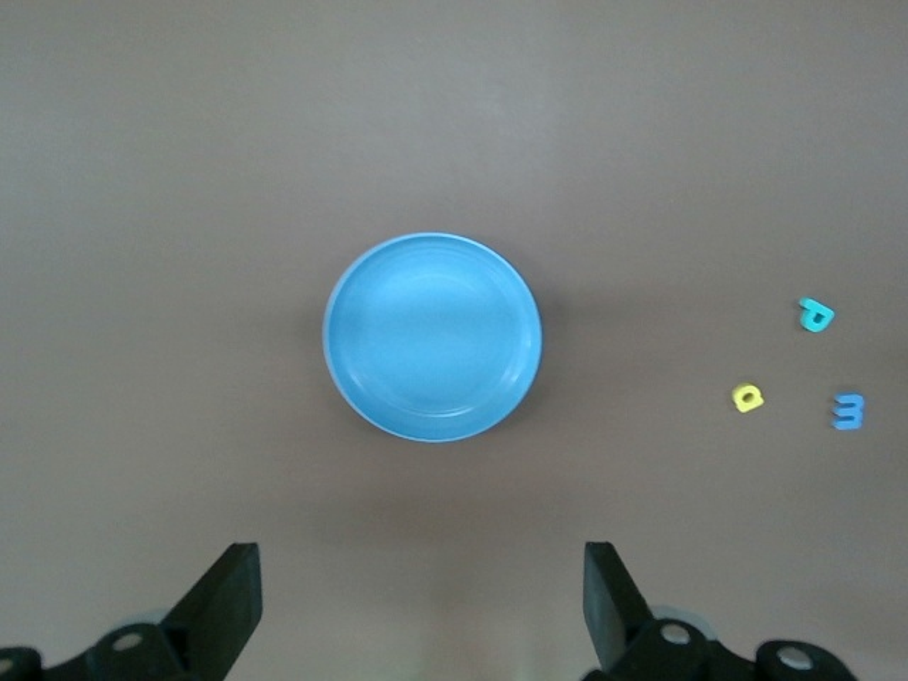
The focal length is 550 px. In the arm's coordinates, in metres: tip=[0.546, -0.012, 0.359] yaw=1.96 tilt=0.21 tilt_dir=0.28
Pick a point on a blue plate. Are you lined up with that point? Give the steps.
Blue plate: at (433, 336)
Where the gripper would land: (455, 300)
Offset right in the image ≈ -0.022 m
Offset up in the image ≈ -0.034 m
Image right, in the arm's axes = (cos(yaw), sin(yaw)) = (cos(1.96), sin(1.96)) = (-0.379, 0.925)
Image up, in the arm's axes = (-sin(yaw), cos(yaw)) = (-0.925, -0.379)
Move = offset right × image right + offset up × image up = -0.022 × (-0.379, 0.925) + (-0.034) × (-0.925, -0.379) = (0.040, -0.007) m
New position = tip + move = (0.546, -0.012) + (0.040, -0.007) = (0.586, -0.019) m
Length of the move = √(0.040² + (-0.007)²) = 0.041 m
Lined up (within 0.02 m)? 0.041 ≥ 0.02, so no
